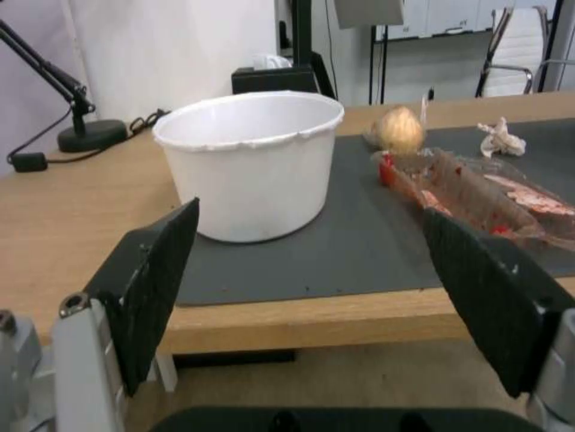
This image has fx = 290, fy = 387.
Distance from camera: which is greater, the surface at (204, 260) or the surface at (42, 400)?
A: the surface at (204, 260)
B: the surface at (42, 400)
A
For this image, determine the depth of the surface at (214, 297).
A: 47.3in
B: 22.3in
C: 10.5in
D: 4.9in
C
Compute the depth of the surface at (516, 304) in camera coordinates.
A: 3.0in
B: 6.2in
A
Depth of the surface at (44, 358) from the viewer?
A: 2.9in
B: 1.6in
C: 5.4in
A
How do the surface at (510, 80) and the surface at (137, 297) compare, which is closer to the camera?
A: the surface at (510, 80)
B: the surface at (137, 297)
B
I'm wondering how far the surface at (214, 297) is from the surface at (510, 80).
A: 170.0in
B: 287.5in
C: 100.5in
C
